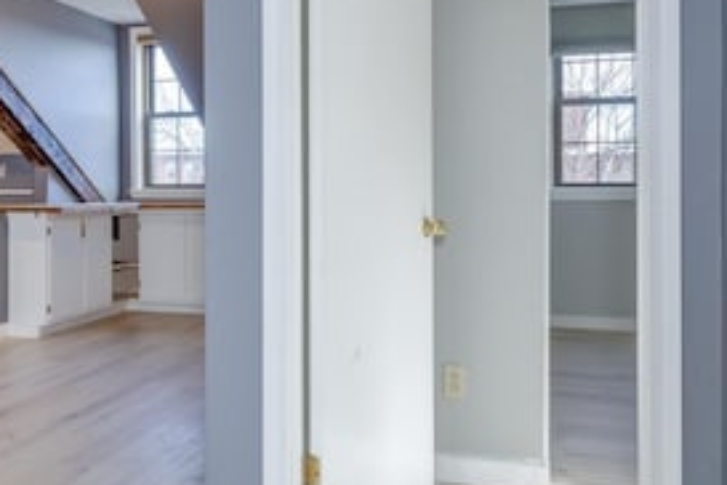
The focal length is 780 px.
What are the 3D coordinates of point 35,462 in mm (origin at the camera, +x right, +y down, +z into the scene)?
(-1226, 812, 2813)

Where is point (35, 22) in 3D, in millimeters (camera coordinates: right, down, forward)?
(-2473, -1656, 5471)

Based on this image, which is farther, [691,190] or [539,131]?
[539,131]

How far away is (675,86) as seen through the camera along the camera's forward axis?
5.27 ft

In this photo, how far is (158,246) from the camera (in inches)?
244

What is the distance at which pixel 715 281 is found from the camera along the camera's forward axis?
5.36ft

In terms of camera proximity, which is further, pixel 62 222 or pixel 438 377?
pixel 62 222

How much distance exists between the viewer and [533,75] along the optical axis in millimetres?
2765

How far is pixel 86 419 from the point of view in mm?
3362

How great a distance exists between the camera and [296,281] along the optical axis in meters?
1.84

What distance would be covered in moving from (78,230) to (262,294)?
4.19 m

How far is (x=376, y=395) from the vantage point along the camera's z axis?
7.25ft

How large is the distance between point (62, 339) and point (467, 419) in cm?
327

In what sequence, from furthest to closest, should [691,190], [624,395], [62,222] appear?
[62,222], [624,395], [691,190]

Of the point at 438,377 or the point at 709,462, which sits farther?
the point at 438,377

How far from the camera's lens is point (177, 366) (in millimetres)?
4406

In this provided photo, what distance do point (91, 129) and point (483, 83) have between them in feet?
14.5

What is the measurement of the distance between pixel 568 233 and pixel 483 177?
324 centimetres

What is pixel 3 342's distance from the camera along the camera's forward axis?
4965mm

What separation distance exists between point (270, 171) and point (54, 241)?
3.96 m

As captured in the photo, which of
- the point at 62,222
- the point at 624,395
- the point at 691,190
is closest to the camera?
the point at 691,190

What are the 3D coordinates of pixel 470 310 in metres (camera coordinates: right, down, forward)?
(0.36, 0.23, 2.87)

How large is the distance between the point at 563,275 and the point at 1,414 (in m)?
4.00
